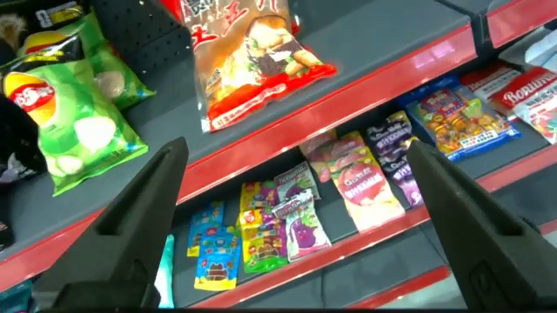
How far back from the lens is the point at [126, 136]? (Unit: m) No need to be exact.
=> Approx. 0.41 m.
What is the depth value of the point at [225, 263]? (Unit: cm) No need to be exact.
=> Approx. 71 cm.
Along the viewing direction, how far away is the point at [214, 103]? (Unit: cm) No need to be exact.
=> Approx. 37 cm.
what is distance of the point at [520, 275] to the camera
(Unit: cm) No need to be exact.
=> Approx. 7 cm.
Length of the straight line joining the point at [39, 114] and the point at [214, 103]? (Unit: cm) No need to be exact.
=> Approx. 24 cm.
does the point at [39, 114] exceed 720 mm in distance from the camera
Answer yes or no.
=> No.
